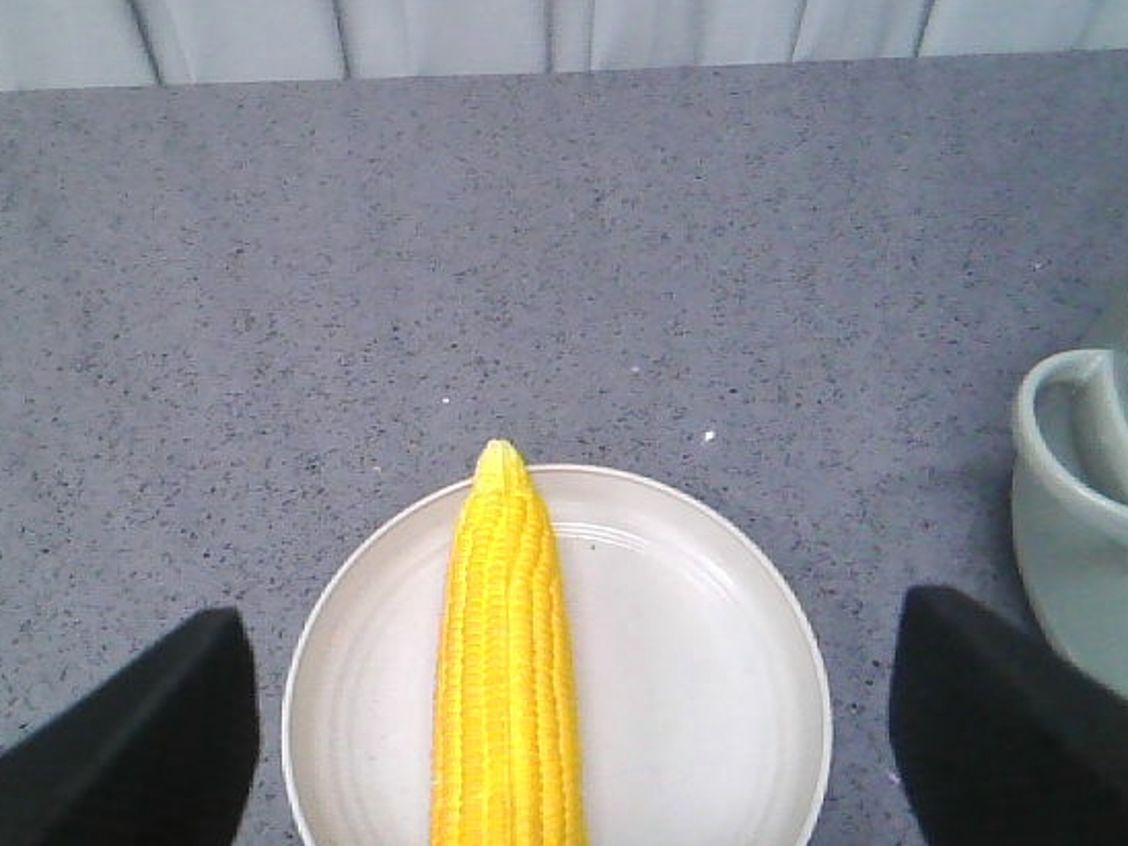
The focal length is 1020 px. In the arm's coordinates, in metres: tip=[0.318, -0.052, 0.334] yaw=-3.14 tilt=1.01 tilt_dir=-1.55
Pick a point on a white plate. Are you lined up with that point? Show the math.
White plate: at (702, 684)
Spot straight below the gripper: below the image
Gap right in the image ~ 0.052 m
Gap up in the image ~ 0.100 m
Image right, in the arm's axes = (cos(yaw), sin(yaw)) = (cos(-3.14), sin(-3.14)) = (-1.000, -0.002)
Image up, in the arm's axes = (-sin(yaw), cos(yaw)) = (0.002, -1.000)
Move = gap right * image right + gap up * image up = 0.052 * (-1.000, -0.002) + 0.100 * (0.002, -1.000) = (-0.052, -0.100) m
Goal = tip + move = (0.318, -0.052) + (-0.052, -0.100) = (0.266, -0.152) m
Length of the move = sqrt((-0.052)**2 + (-0.100)**2) = 0.113 m
Lined up (within 0.02 m)? 0.113 >= 0.02, so no
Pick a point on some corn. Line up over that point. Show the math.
Corn: at (505, 801)
Spot straight below the gripper: below the image
Gap right in the image ~ -0.019 m
Gap up in the image ~ 0.044 m
Image right, in the arm's axes = (cos(yaw), sin(yaw)) = (cos(-3.14), sin(-3.14)) = (-1.000, -0.002)
Image up, in the arm's axes = (-sin(yaw), cos(yaw)) = (0.002, -1.000)
Move = gap right * image right + gap up * image up = -0.019 * (-1.000, -0.002) + 0.044 * (0.002, -1.000) = (0.019, -0.044) m
Goal = tip + move = (0.318, -0.052) + (0.019, -0.044) = (0.337, -0.096) m
Length of the move = sqrt(0.019**2 + (-0.044)**2) = 0.048 m
Lined up already (within 0.02 m)? 0.048 >= 0.02, so no
